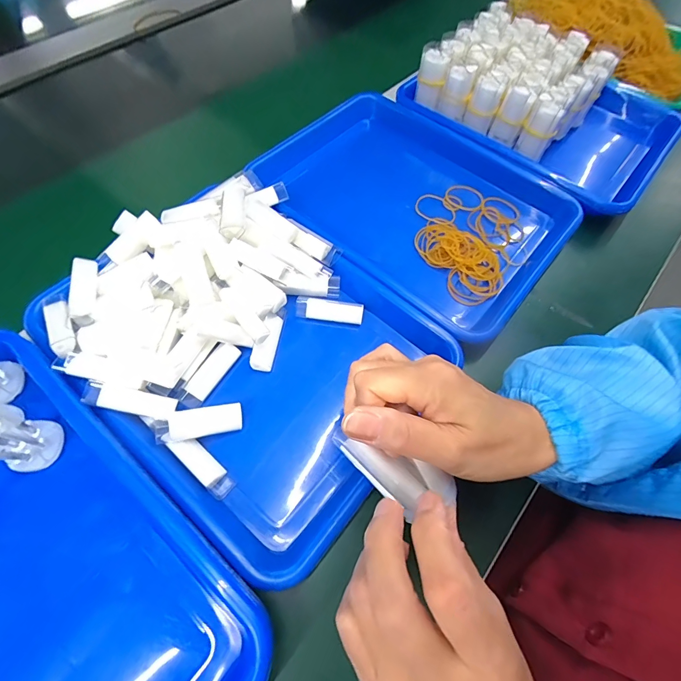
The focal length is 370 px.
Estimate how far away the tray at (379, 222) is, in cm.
43.6
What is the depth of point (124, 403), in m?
0.28
